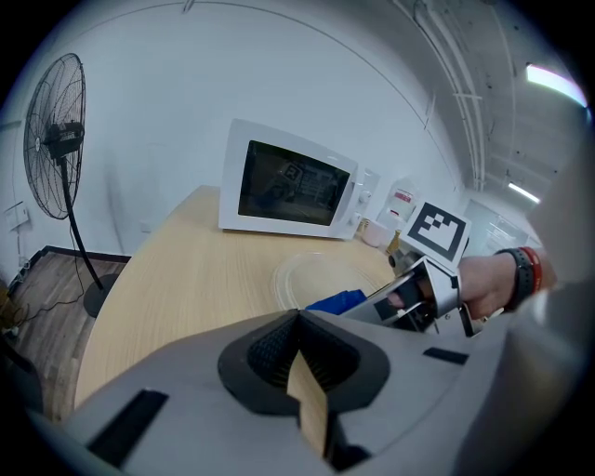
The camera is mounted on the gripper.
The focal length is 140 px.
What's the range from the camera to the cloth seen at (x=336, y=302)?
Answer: 157 millimetres
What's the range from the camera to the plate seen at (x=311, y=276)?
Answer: 281 millimetres
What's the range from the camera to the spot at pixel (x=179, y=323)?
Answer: 125 millimetres
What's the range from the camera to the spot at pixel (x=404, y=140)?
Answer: 1164 millimetres
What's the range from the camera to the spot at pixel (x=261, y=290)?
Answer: 216 millimetres
